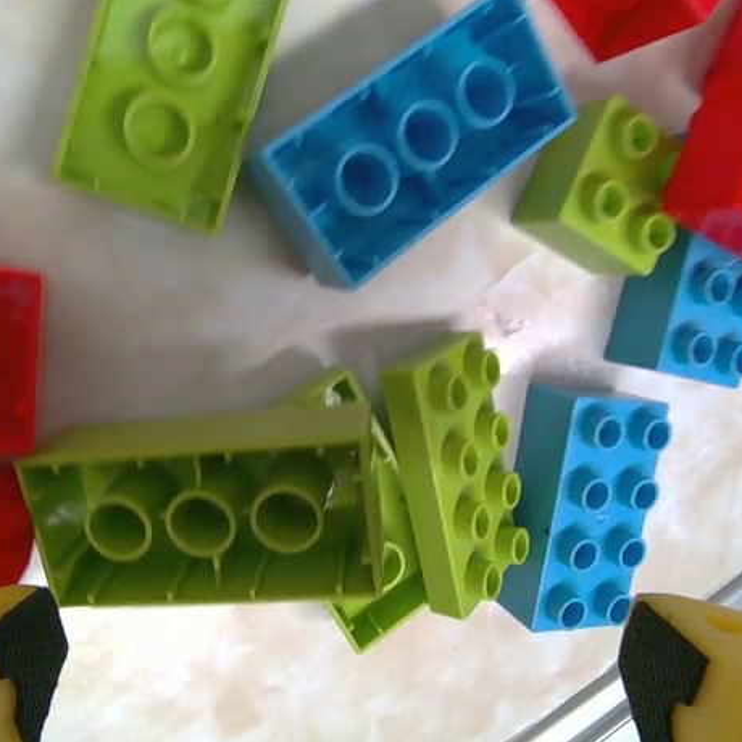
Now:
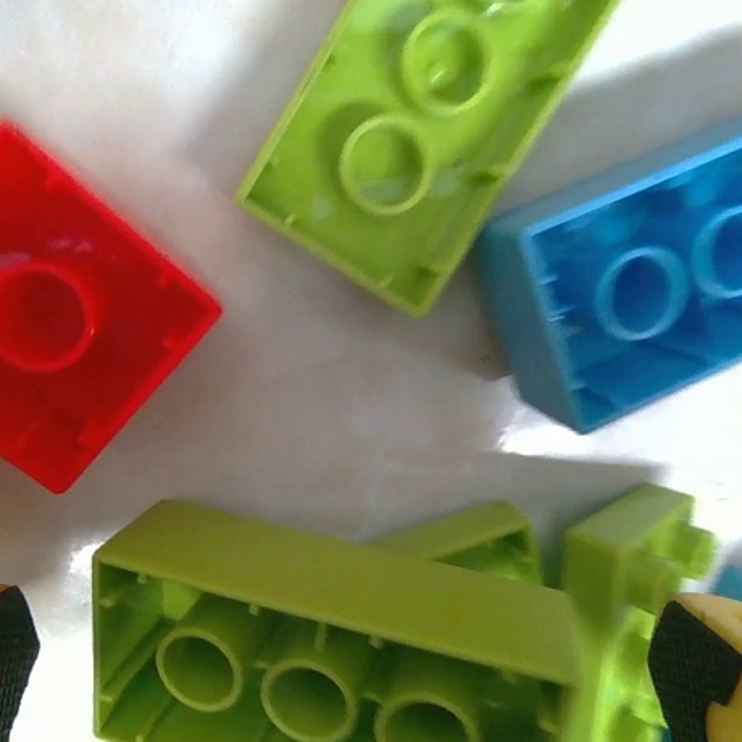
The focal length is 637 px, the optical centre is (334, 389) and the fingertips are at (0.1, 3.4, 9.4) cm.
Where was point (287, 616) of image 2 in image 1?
[168, 463]
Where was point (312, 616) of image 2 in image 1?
[181, 453]
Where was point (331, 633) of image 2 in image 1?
[202, 466]
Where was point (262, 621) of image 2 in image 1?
[162, 483]
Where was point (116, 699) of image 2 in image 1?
[67, 574]
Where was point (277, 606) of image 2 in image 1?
[156, 454]
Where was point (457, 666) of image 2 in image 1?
[295, 463]
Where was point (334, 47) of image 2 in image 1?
[93, 53]
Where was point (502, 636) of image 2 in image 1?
[314, 429]
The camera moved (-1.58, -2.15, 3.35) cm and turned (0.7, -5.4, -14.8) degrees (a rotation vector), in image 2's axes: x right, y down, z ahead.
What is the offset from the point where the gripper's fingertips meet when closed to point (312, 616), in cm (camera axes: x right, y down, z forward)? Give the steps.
In image 1: (181, 453)
Lens distortion: small
Without the rotation = (181, 453) rotated by (-0.7, 5.4, 14.8) degrees = (231, 427)
Shift in y = 427 - 616 = -189 px
Pixels from centre = 427 - 389 = 38 px
Depth = (focal length * move down - pixels from centre * move ahead) / shift = (637 * (-2.15) - 38 * 3.35) / (-189) = (-1369.55 - 127.3) / (-189) = -1496.85 / (-189) = 7.9 cm
Right of the camera = (x - centre x) * depth / focal length = (312 - 334) * 7.9 / 637 = -0.3 cm
Down from the camera = (y - centre y) * depth / focal length = (616 - 389) * 7.9 / 637 = 2.8 cm
Offset = (right, down, depth) - fingertips = (-0.3, 2.8, 7.9) - (0.1, 3.4, 9.4) = (-0.4, -0.6, -1.5) cm
Between the fingers? maybe
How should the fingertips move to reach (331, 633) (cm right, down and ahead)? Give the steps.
In image 1: (202, 466)
Lens distortion: small
Without the rotation = (202, 466) rotated by (-0.7, 5.4, 14.8) degrees = (247, 444)
Shift in y = 444 - 633 = -189 px
Pixels from centre = 444 - 389 = 55 px
Depth = (focal length * move down - pixels from centre * move ahead) / shift = (637 * (-2.15) - 55 * 3.35) / (-189) = (-1369.55 - 184.25) / (-189) = -1553.8 / (-189) = 8.2 cm
Right of the camera = (x - centre x) * depth / focal length = (331 - 334) * 8.2 / 637 = 0.0 cm
Down from the camera = (y - centre y) * depth / focal length = (633 - 389) * 8.2 / 637 = 3.1 cm
Offset = (right, down, depth) - fingertips = (0.0, 3.1, 8.2) - (0.1, 3.4, 9.4) = (-0.1, -0.3, -1.2) cm
Between the fingers? yes
